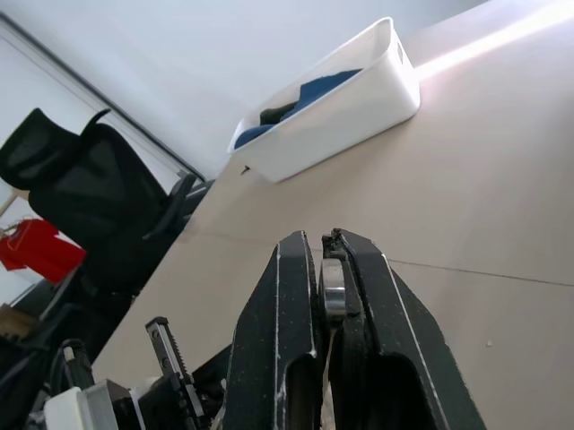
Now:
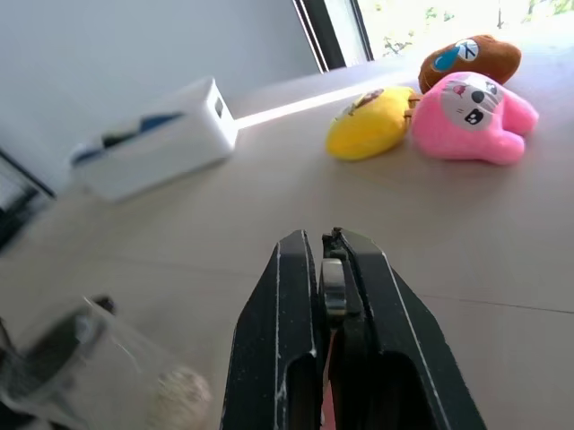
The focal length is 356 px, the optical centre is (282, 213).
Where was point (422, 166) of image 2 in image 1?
out of view
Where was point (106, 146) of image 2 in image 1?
[264, 122]
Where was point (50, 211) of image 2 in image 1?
[209, 197]
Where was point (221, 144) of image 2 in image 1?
[404, 102]
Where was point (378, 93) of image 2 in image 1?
out of view
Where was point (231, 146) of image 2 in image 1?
[416, 103]
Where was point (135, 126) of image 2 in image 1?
[296, 95]
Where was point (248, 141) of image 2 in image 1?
[436, 93]
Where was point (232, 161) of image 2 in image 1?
[416, 122]
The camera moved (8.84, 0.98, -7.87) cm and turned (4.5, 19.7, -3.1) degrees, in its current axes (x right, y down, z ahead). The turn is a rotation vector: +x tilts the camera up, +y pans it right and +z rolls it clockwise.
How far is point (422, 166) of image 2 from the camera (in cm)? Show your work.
Match in image 1: out of view, so can't triangulate
Estimated depth ≈ 32.8 cm
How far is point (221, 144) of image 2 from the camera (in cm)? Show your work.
Match in image 1: (404, 102)
Lens distortion: small
Without the rotation = (404, 102) rotated by (-4.5, -19.7, 3.1) degrees = (281, 140)
Disparity in x = 281 - 221 = 60 px
Pixels from centre = 281 - 282 = -1 px
Depth = (focal length * move right - pixels from centre * move ahead) / disparity = (356 * 8.84 - (-1) * (-7.87)) / 60 = (3147.04 - 7.87) / 60 = 3139.17 / 60 = 52.3 cm
